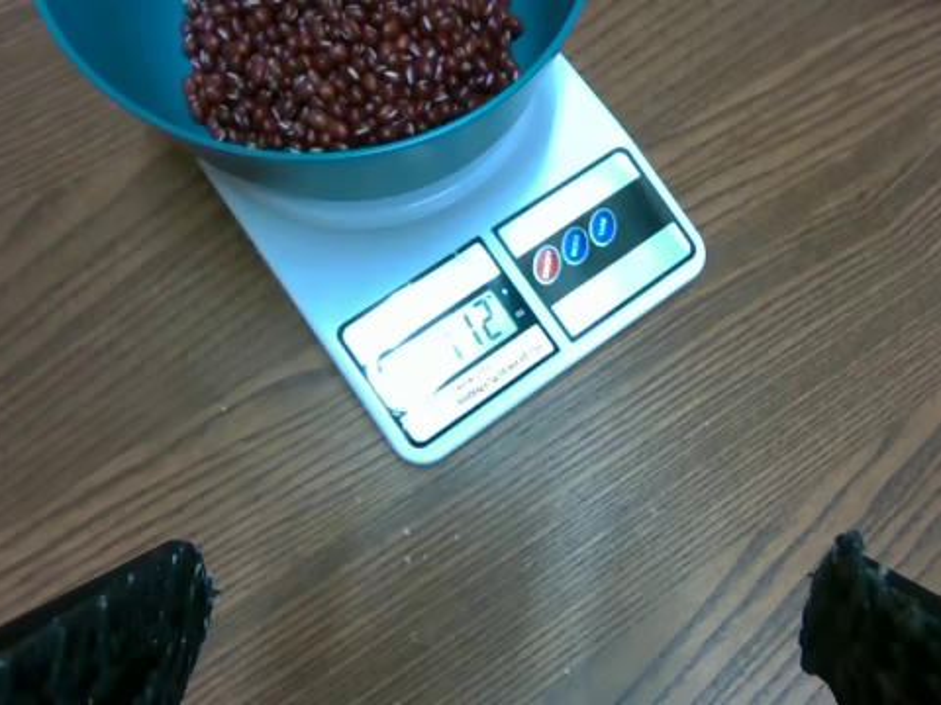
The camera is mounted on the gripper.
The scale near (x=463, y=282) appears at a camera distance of 25.0 cm.
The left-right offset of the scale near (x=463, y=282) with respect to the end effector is 2.2 cm to the left.
